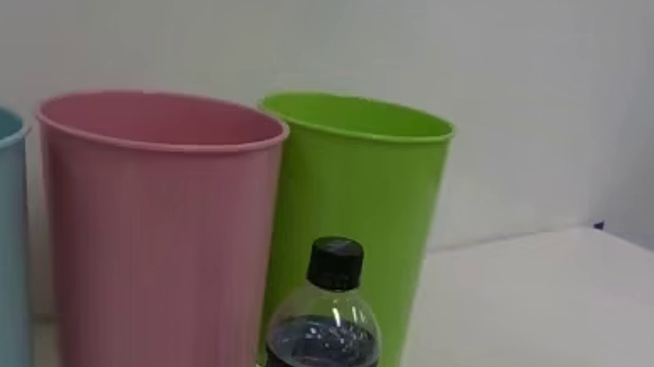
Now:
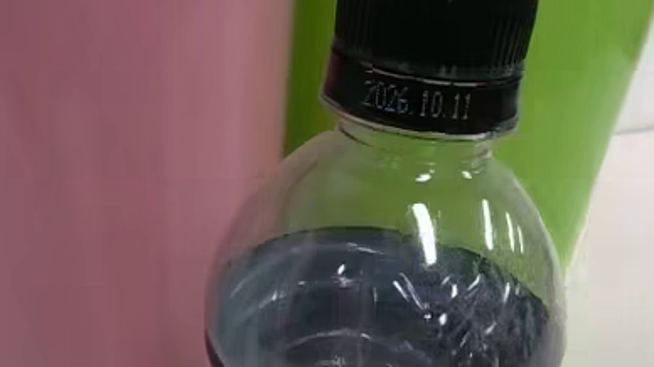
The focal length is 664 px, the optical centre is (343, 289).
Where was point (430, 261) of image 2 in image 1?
[338, 325]
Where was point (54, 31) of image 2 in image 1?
[201, 249]
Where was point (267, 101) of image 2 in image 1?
[264, 263]
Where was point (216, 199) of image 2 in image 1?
[245, 306]
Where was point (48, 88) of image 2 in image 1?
[195, 268]
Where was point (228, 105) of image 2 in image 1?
[252, 268]
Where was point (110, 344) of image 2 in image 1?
out of view
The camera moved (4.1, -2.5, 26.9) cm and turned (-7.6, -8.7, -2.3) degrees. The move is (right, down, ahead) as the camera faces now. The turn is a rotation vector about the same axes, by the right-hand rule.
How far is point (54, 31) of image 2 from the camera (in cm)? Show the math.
In image 1: (201, 249)
Lens distortion: small
With the camera's turn undone = (201, 249) rotated by (7.6, 8.7, 2.3) degrees = (306, 157)
Disparity in x = 306 − 54 = 252 px
Pixels from centre = 306 − 343 = -37 px
Depth = (focal length × move right − pixels from centre × move ahead) ÷ disparity = (664 × 4.1 − (-37) × 26.9) ÷ 252 = (2722.4 − (-995.3)) ÷ 252 = 3717.7 ÷ 252 = 14.8 cm
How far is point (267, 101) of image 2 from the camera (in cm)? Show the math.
In image 1: (264, 263)
Lens distortion: small
With the camera's turn undone = (264, 263) rotated by (7.6, 8.7, 2.3) degrees = (368, 173)
Disparity in x = 368 − 267 = 101 px
Pixels from centre = 368 − 343 = 25 px
Depth = (focal length × move right − pixels from centre × move ahead) ÷ disparity = (664 × 4.1 − 25 × 26.9) ÷ 101 = (2722.4 − 672.5) ÷ 101 = 2049.9 ÷ 101 = 20.3 cm
